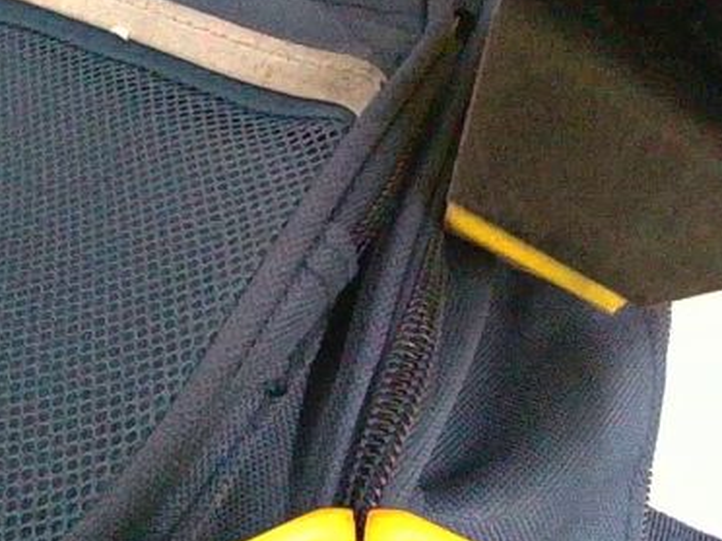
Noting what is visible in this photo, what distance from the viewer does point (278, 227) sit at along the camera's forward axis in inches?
4.67

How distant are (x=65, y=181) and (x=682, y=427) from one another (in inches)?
6.48

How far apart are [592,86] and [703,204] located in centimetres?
2.3

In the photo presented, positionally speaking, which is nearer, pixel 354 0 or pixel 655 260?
pixel 655 260

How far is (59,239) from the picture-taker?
12.6 cm

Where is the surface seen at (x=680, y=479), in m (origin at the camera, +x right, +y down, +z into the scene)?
(0.082, 0.054, 0.196)

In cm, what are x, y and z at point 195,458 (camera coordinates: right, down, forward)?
(-2.3, 2.6, 10.4)

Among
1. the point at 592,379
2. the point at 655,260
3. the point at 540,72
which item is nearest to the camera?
the point at 540,72

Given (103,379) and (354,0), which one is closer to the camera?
(103,379)

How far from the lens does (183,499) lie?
0.342 feet

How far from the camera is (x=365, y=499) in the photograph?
0.102 metres

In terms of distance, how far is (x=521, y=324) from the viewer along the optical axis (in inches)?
5.35

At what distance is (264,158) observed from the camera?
5.01 inches

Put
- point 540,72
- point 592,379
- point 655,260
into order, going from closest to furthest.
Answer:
1. point 540,72
2. point 655,260
3. point 592,379

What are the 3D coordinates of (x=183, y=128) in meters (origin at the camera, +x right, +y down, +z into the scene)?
(-0.031, -0.025, 0.134)

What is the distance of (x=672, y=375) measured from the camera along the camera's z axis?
8.26 inches

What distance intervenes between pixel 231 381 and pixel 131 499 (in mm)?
20

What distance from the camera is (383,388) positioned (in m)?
0.109

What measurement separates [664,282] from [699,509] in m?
0.108

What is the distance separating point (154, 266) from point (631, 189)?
2.81 inches

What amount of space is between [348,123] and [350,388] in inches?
1.78

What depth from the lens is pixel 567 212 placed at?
10.7 cm

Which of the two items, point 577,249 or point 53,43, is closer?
point 577,249
